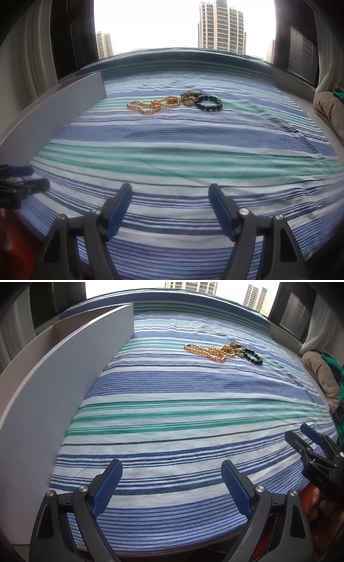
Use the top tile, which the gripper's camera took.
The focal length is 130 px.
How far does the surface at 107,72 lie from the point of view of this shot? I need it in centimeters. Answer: 62.4
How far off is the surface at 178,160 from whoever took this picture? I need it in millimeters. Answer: 192
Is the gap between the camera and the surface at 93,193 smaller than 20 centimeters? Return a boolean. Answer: True
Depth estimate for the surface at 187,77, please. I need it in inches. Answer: 20.4
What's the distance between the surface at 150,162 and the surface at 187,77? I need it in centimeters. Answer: 46.4
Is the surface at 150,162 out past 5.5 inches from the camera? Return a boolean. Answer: True
